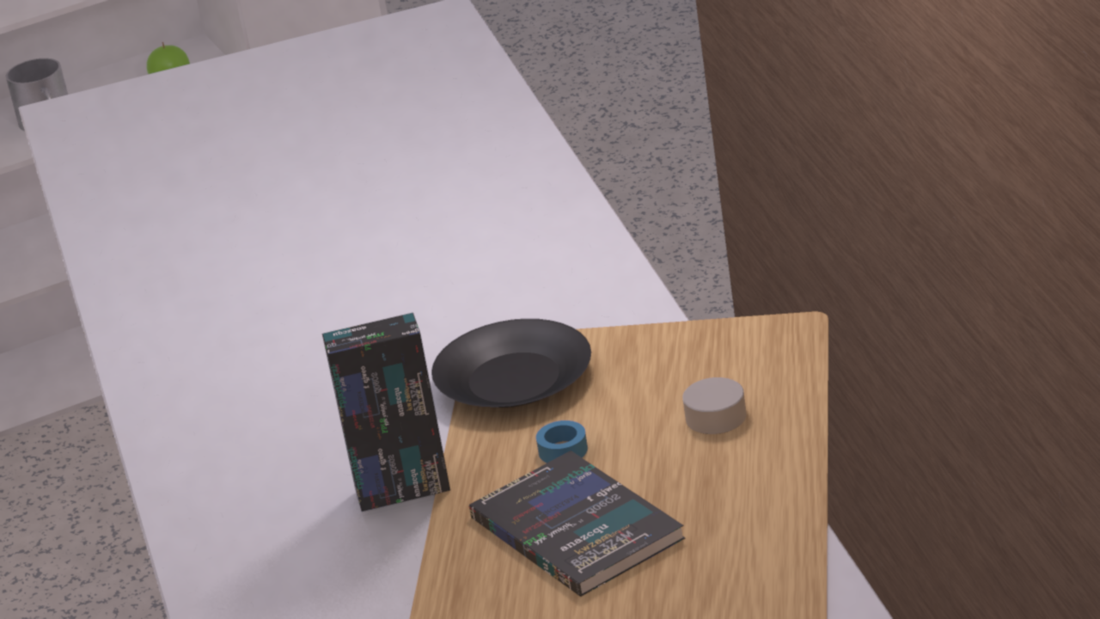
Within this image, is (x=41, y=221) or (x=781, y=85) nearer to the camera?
(x=781, y=85)

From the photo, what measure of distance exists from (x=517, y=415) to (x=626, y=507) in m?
0.225

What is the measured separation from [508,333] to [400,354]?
301 millimetres

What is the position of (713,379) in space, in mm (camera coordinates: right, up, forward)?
(158, -68, 2709)

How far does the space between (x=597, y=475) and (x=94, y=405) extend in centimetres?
202.3

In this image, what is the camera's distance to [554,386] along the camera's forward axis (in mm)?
2776

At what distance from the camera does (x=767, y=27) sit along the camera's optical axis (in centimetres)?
343.1

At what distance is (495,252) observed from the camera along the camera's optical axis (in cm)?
304.1

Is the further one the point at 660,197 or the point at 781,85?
the point at 660,197

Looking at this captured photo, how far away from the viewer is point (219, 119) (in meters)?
3.411

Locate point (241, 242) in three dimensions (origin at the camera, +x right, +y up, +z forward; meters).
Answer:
(-0.345, 0.075, 3.138)

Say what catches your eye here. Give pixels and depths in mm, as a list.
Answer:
- cylinder (714, 406): 2669 mm
- plate (511, 363): 2830 mm

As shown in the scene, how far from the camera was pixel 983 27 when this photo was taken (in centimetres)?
270.1

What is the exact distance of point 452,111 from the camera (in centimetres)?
334.4

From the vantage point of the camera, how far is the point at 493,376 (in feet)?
9.233

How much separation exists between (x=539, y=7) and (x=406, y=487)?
2992 mm

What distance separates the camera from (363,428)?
260.4cm

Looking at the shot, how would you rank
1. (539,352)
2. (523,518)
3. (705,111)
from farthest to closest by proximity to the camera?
(705,111), (539,352), (523,518)
